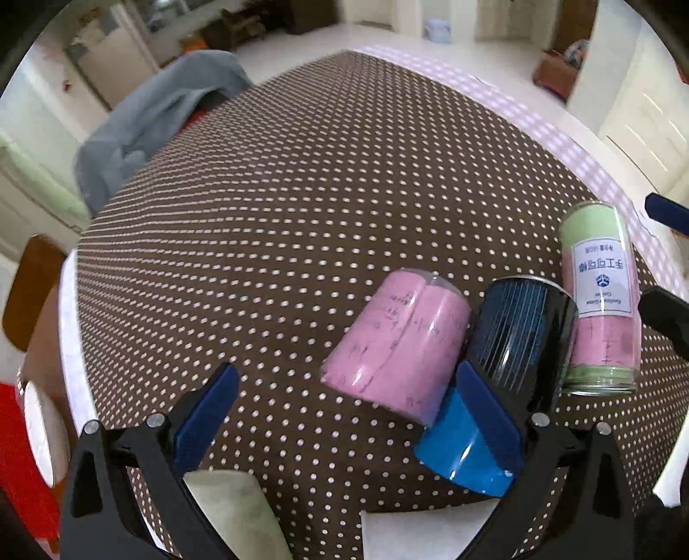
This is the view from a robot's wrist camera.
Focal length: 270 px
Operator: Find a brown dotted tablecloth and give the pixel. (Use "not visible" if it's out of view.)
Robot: (302,216)
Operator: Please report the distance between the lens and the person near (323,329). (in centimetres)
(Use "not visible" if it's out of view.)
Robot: not visible
